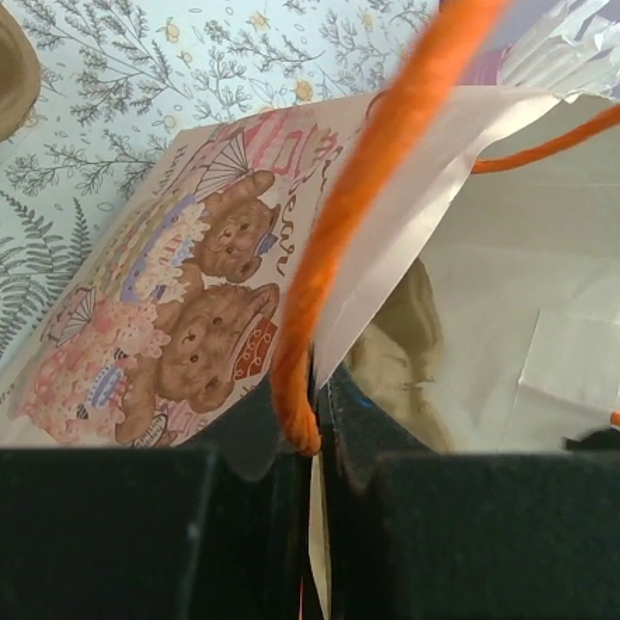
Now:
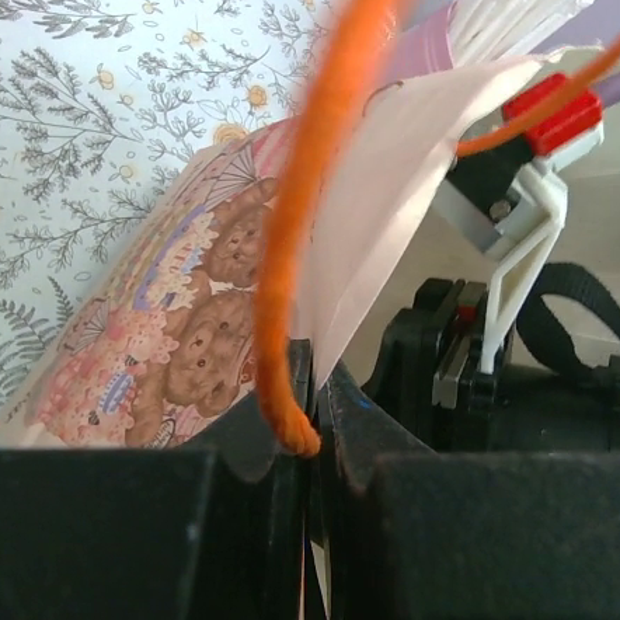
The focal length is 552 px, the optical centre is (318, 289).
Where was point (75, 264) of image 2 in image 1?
[101, 193]
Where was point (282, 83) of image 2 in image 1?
[329, 86]
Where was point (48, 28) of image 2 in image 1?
out of view
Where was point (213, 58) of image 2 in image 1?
[273, 44]
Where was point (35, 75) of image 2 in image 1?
[109, 8]
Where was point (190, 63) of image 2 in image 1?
[250, 43]
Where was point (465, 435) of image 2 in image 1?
moved
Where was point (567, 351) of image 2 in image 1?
moved
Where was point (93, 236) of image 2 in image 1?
[124, 172]
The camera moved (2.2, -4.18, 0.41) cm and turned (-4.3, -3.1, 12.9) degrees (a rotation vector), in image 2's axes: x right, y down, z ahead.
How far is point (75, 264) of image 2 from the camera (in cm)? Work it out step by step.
Same point in image 1: (101, 193)
Lens distortion: small
Corrected for the turn = (101, 193) rotated by (4.3, 3.1, -12.9) degrees = (112, 200)
Disparity in y = 200 - 264 = -64 px
Pixels from centre = 200 - 289 = -89 px
Depth = (focal length * move down - pixels from centre * move ahead) / disparity = (552 * (-4.18) - (-89) * 0.41) / (-64) = (-2307.36 - (-36.49)) / (-64) = -2270.87 / (-64) = 35.5 cm
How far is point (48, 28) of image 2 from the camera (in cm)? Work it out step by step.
Same point in image 1: out of view, so can't triangulate
Depth by eye: about 36.8 cm
